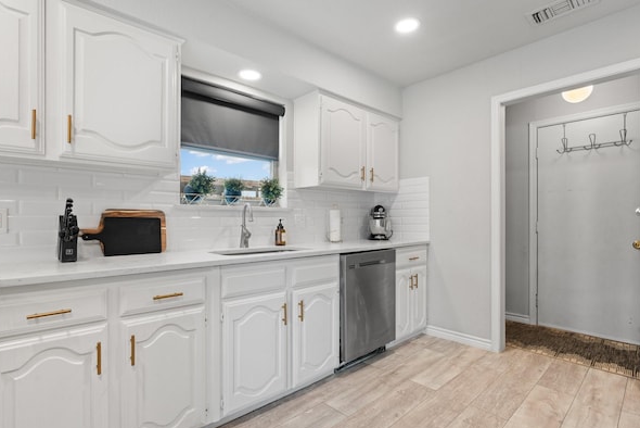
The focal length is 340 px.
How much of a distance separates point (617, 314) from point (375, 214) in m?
2.37

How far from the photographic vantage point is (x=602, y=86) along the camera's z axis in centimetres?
323

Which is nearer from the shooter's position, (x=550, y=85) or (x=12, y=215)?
(x=12, y=215)

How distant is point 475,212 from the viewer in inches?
120

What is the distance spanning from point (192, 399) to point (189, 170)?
1494 millimetres

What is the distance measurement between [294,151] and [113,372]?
2.08m

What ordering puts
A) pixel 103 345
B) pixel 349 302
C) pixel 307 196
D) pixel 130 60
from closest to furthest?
pixel 103 345
pixel 130 60
pixel 349 302
pixel 307 196

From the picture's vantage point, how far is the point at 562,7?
2.25 metres

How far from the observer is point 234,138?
2.66 metres

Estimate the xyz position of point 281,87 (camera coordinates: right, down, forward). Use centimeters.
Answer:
(-31, -101, 270)

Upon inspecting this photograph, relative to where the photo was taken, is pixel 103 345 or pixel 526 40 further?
pixel 526 40

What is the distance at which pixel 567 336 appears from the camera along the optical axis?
3280 millimetres

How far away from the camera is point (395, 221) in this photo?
3657mm

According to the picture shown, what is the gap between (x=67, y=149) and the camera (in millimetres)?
1561

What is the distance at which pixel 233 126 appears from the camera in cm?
264

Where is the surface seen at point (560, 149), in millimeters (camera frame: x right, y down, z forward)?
(2430, -652, 3454)

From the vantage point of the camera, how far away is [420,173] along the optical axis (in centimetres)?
345

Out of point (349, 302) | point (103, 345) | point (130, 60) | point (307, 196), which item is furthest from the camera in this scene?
point (307, 196)

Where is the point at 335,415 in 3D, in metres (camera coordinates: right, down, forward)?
(0.09, 1.17, 1.95)

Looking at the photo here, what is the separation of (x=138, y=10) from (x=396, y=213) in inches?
110

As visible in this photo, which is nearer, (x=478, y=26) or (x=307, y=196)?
(x=478, y=26)

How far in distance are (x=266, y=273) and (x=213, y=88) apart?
143 centimetres

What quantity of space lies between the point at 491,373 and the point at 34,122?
316cm
